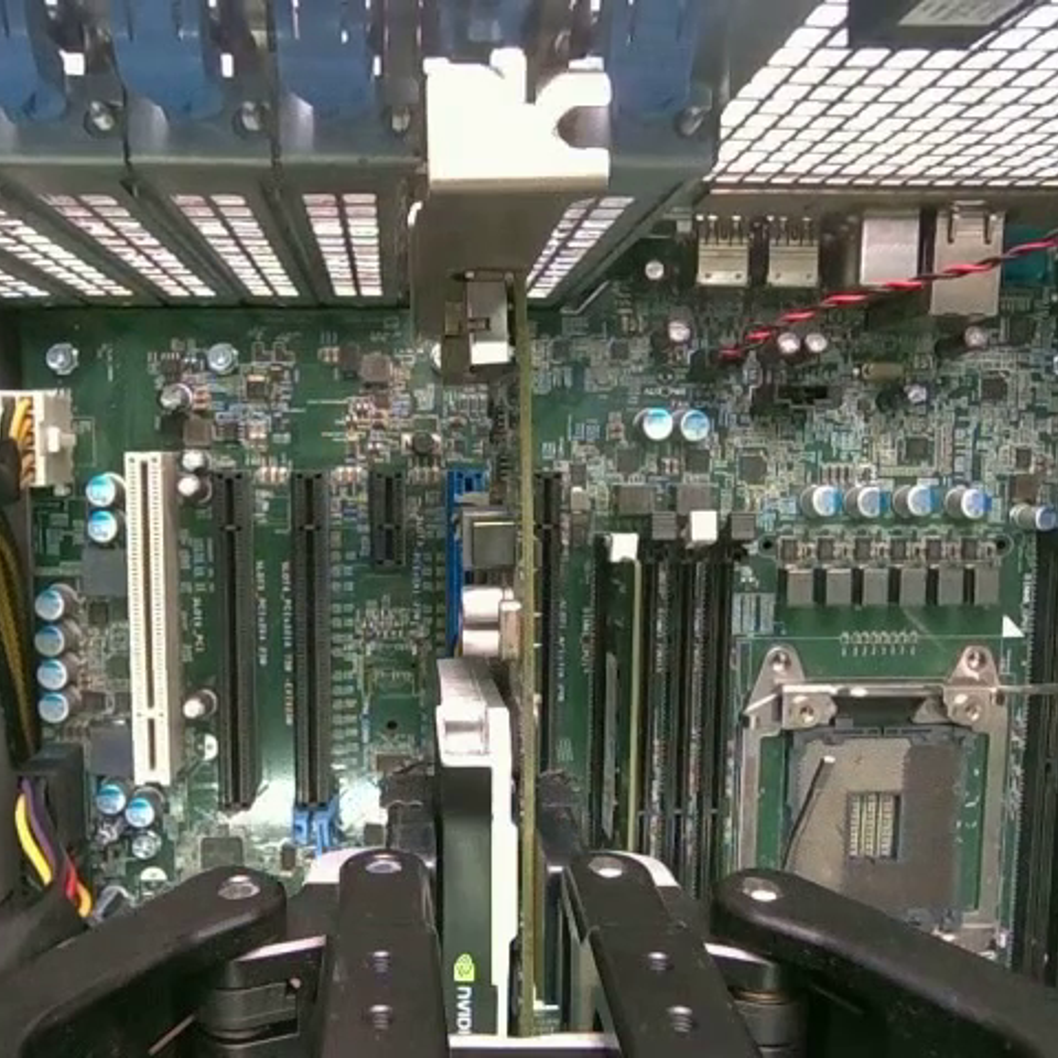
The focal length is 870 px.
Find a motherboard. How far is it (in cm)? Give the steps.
Pixel: (783, 538)
Endpoints: (40, 616), (1034, 616)
Size in pixels = 1034 - 40 = 994 px
True size ~ 27.2 cm
Depth = focal length * true size / size in pixels = 870 * 27.2 / 994 = 23.8 cm
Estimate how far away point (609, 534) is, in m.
0.24
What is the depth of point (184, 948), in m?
0.09
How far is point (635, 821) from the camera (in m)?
0.24
